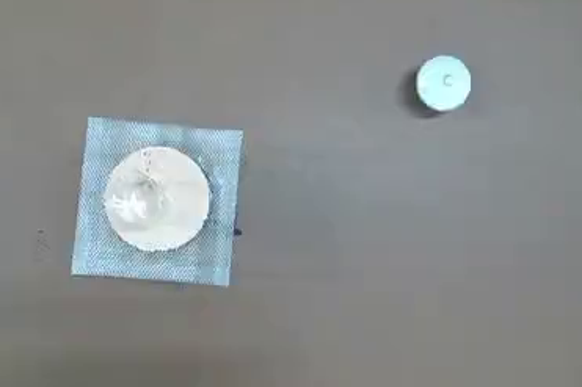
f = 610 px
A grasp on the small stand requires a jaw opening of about 0.083 m.
